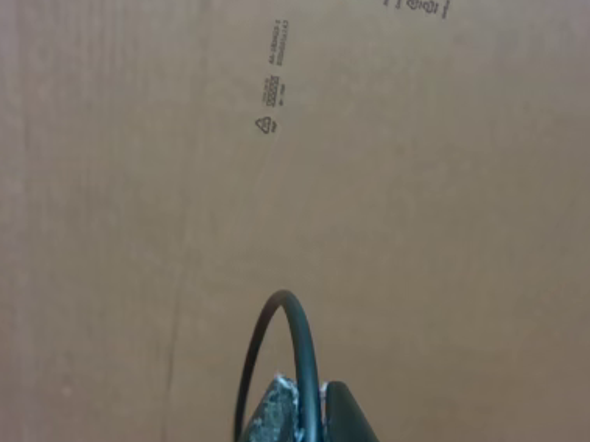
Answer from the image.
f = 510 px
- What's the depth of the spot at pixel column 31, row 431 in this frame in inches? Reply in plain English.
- The camera is 20.5 inches from the spot at pixel column 31, row 431.
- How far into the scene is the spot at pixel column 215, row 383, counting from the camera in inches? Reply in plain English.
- About 18.1 inches from the camera.
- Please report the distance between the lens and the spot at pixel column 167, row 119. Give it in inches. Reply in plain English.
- Around 14.3 inches.
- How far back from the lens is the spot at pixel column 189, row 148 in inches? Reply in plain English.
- Looks like 14.6 inches.
